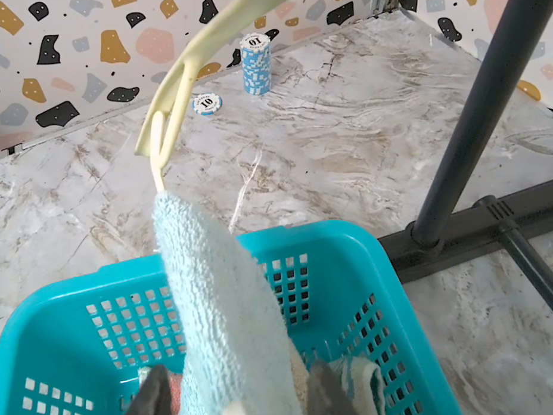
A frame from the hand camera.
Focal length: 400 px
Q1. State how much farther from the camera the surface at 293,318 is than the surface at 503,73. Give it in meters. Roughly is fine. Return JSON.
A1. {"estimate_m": 0.12}

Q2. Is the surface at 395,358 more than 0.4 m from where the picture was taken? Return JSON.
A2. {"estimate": false}

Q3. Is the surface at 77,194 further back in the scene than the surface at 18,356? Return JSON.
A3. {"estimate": true}

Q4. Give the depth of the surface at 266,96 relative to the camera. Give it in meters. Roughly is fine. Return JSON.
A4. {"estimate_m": 0.54}

